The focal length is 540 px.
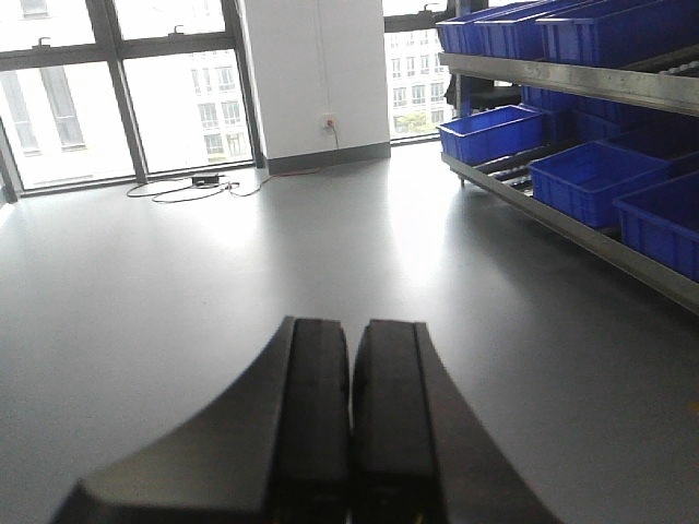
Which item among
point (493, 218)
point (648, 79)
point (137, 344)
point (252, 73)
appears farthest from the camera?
point (252, 73)

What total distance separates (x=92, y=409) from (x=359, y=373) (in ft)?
5.331

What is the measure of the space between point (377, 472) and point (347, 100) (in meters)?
3.546

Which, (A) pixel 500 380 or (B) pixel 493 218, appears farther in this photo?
(B) pixel 493 218

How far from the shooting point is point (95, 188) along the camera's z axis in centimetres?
360.5

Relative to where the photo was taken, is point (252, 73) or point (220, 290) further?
point (252, 73)

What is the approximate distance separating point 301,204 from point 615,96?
5.565ft

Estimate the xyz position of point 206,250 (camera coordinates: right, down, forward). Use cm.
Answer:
(-60.0, 5.5, 247.6)

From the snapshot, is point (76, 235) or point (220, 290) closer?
point (220, 290)

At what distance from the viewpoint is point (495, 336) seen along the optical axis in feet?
5.420

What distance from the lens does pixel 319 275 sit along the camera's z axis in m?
2.145

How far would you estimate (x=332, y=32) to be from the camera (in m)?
3.346

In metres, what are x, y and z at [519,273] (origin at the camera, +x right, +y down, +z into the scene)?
(0.666, 0.129, 2.002)

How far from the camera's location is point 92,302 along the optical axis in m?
2.107

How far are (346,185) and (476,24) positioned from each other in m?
1.189

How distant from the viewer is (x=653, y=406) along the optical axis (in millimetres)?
1327

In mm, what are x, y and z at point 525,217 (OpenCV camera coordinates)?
(858, -95, 2490)

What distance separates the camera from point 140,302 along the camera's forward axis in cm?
207.1

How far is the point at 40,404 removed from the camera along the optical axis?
1.556 meters

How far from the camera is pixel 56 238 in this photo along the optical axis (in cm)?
279.4

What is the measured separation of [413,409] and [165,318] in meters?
1.974

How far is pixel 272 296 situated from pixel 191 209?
1.232m

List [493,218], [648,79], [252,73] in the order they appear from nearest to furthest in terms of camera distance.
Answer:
[648,79] < [493,218] < [252,73]
